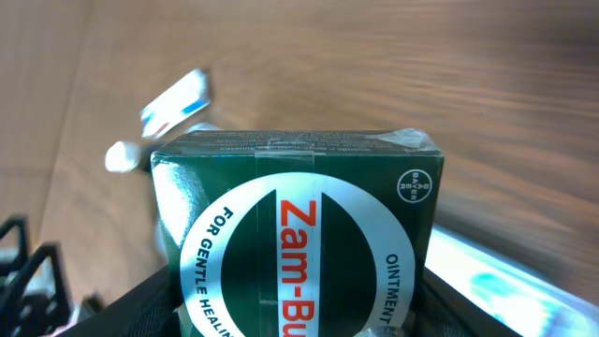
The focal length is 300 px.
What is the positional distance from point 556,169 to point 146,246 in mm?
527

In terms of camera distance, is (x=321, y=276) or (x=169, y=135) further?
(x=169, y=135)

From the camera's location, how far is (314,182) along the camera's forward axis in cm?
6.7

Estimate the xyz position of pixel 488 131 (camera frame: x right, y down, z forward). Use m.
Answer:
(0.150, -0.028, 0.236)

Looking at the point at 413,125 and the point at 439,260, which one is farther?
the point at 413,125

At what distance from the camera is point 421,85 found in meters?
0.27

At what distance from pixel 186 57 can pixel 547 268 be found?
49.9 cm

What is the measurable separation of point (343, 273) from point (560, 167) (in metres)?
0.22

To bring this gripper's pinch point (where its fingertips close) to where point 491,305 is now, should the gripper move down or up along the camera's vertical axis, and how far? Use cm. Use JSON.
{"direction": "down", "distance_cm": 6.7}

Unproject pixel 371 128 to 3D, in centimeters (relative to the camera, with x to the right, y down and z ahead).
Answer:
(7.1, -3.7, 29.1)

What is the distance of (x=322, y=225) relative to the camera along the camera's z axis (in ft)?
0.23

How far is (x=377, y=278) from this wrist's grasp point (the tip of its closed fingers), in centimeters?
3.0

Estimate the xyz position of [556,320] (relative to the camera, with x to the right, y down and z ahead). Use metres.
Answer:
(0.175, 0.103, 0.203)

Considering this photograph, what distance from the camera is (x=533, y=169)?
218mm

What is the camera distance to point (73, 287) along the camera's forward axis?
2.081ft

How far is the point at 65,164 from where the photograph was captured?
0.72 m

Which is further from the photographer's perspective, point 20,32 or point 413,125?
point 20,32

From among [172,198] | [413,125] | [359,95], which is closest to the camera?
[172,198]

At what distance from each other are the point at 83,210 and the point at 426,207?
0.75 metres

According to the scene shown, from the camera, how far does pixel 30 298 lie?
293 mm

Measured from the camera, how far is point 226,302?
2.98 inches

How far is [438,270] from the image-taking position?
243 mm

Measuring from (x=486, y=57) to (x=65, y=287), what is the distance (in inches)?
17.96

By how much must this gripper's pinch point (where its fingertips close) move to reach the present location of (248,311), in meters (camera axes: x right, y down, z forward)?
(-0.012, 0.002, -0.018)

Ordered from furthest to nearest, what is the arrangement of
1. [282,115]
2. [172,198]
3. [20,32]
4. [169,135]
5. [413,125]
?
[20,32], [169,135], [282,115], [413,125], [172,198]

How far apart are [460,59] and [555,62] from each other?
0.204ft

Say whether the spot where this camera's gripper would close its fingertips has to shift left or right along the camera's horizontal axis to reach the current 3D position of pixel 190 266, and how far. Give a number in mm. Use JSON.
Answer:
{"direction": "left", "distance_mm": 25}
